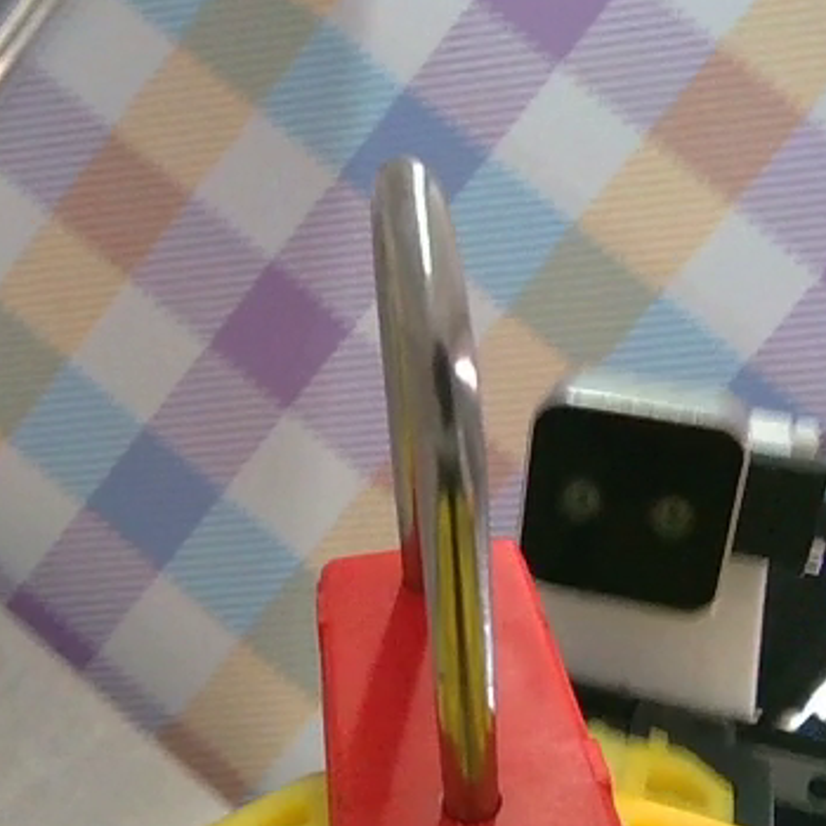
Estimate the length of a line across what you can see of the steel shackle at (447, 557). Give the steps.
True size ≈ 4.7 cm
Edges: (412, 160), (471, 823)
Size in pixels = √((471 - 412)² + (823 - 160)²) = 666 px
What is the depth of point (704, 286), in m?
0.732
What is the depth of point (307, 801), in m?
0.080
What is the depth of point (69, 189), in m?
0.774
